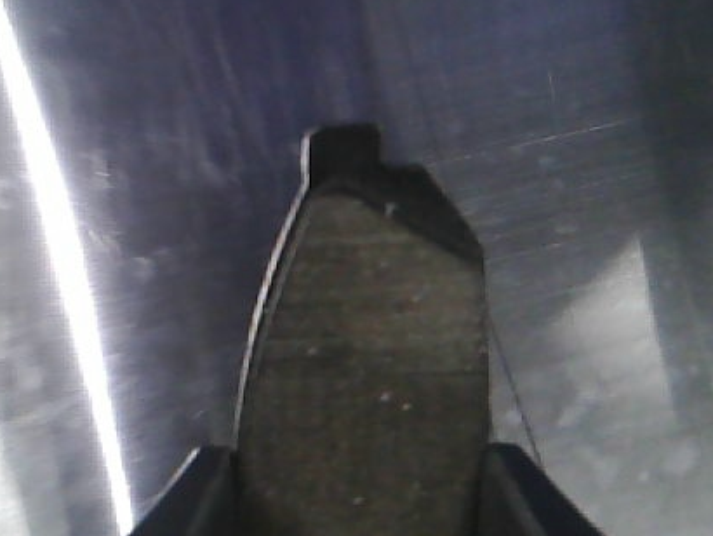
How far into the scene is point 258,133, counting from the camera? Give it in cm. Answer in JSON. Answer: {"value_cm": 26}
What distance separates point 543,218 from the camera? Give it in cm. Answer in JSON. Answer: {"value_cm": 26}
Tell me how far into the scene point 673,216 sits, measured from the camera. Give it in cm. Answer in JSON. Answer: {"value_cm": 26}
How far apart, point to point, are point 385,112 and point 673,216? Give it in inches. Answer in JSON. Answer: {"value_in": 4}
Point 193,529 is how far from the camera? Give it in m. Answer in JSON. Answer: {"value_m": 0.09}
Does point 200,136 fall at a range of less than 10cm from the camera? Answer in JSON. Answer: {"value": false}
